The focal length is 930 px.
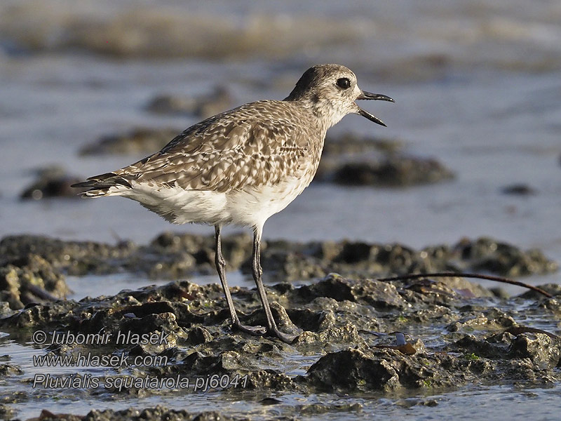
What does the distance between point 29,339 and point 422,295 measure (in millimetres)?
2569

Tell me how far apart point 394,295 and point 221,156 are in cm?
146

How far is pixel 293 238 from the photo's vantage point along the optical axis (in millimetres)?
9656

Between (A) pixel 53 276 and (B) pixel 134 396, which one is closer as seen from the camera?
(B) pixel 134 396

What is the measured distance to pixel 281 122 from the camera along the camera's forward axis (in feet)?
20.8

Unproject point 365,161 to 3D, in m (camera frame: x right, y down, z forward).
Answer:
(1.11, -0.64, 12.12)

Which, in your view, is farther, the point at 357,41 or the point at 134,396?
the point at 357,41

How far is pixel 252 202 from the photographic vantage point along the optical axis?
19.7 feet

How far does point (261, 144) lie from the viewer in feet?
19.9

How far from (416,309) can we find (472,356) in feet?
3.25

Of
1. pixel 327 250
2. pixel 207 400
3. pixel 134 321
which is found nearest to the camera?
pixel 207 400

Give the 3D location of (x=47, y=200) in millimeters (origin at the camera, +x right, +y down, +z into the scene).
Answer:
(-2865, -125, 11375)

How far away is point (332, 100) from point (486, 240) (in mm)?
2511

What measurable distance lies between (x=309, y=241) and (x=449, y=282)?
2522mm

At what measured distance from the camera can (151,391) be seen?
4.61 metres

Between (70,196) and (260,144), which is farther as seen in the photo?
(70,196)

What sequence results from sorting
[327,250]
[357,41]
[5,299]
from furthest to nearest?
[357,41] > [327,250] > [5,299]

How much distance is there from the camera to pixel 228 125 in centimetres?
604

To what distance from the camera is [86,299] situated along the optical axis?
6.05 metres

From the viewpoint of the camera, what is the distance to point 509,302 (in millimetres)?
6469

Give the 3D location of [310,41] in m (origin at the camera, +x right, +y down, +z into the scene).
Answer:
(0.70, -3.96, 21.67)

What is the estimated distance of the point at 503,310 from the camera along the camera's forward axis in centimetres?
619

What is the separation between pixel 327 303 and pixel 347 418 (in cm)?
158
